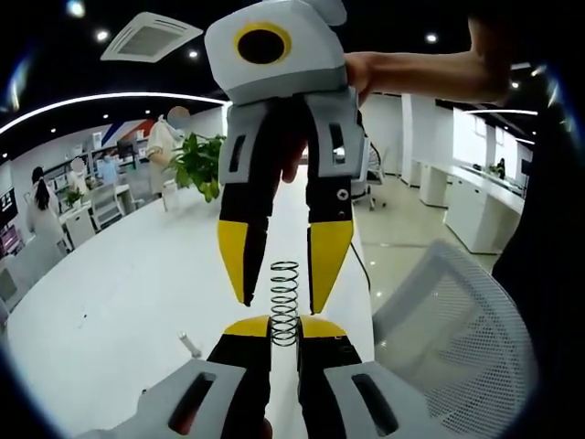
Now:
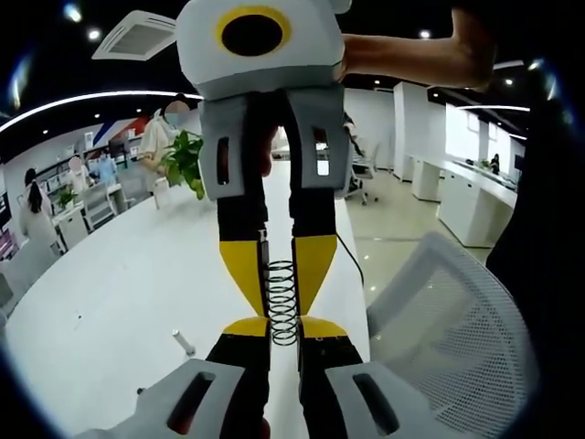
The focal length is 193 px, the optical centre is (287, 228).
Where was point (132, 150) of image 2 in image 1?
[141, 151]
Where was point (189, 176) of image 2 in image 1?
[198, 179]
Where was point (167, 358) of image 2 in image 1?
[172, 359]
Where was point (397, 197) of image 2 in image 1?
[404, 202]
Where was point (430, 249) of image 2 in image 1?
[437, 255]
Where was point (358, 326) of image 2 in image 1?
[364, 332]
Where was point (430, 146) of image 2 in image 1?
[438, 151]
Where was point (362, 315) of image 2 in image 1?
[368, 320]
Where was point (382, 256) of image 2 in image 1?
[389, 262]
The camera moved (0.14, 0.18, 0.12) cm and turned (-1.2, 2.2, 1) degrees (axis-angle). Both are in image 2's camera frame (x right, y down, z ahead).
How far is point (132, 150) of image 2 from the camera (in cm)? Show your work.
In image 1: (141, 151)
Lens distortion: too large to triangulate
Estimated depth ~ 363.7 cm
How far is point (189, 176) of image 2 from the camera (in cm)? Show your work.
In image 1: (198, 179)
Lens distortion: too large to triangulate
Estimated depth ~ 62.2 cm
